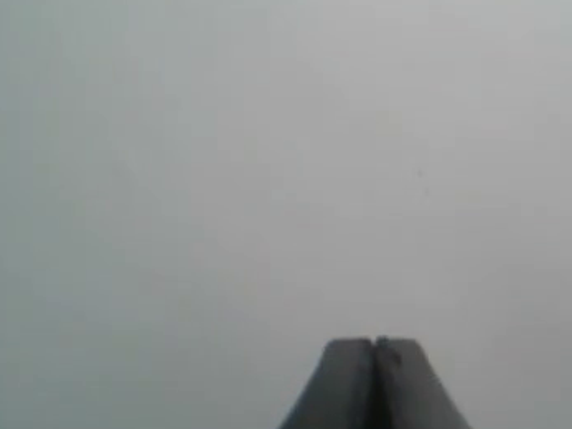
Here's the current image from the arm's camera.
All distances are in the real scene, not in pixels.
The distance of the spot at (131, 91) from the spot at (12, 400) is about 0.301 m.
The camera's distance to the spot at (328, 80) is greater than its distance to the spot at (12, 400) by 0.124 m.
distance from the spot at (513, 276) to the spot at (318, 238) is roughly 0.208 m
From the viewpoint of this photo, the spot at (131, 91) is 0.817 m away.
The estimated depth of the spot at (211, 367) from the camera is 0.756 m.
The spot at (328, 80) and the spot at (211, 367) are 0.317 m apart.
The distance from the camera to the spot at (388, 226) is 0.812 m.
